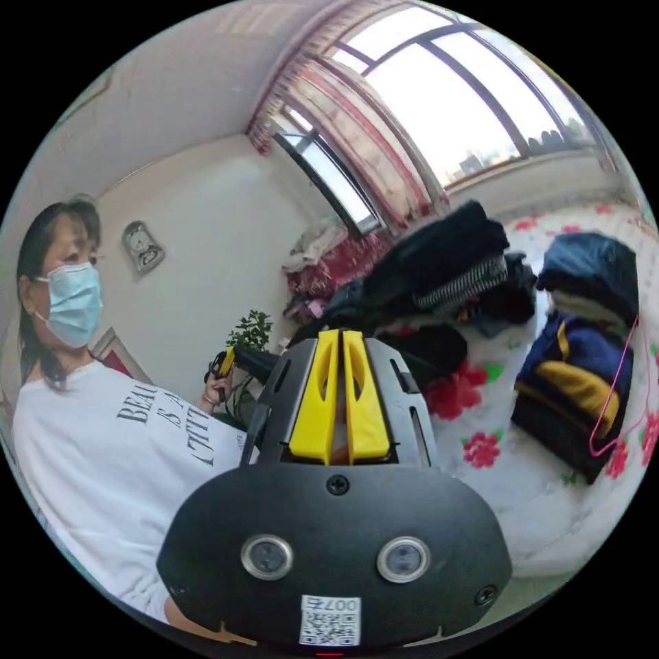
The point at (353, 227) appears at a camera distance of 1545 mm.
The 3D distance between the point at (492, 339) and the point at (463, 235) comes to 326 mm.
From where the picture was taken, the point at (412, 483) is about 43 mm away.
As the crow flies, the point at (461, 296) to the point at (369, 229) is 1424 mm.
